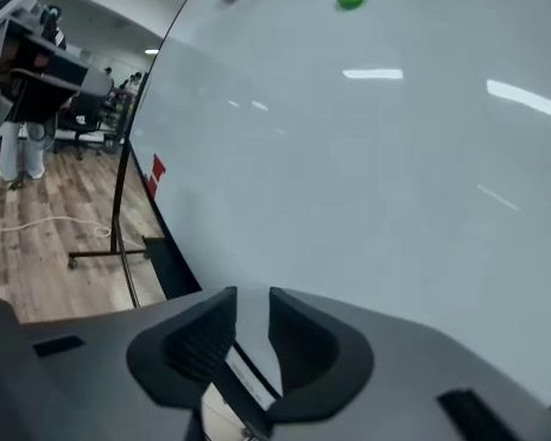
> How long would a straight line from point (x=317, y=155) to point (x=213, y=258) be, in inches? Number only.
6.6
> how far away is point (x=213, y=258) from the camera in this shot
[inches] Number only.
8.5
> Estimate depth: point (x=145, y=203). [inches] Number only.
64.3
